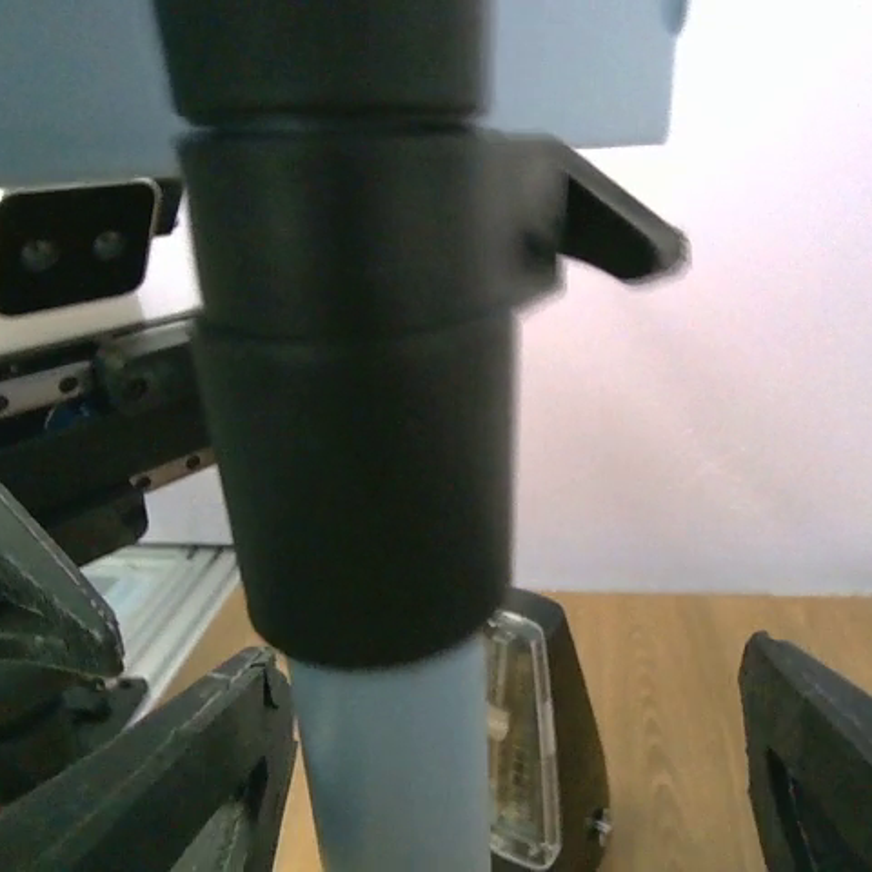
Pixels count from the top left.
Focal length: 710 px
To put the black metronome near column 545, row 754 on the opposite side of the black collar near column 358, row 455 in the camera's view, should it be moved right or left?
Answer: left
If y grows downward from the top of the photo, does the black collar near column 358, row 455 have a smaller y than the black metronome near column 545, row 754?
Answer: yes
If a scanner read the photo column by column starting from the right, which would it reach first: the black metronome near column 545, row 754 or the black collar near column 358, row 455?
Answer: the black metronome
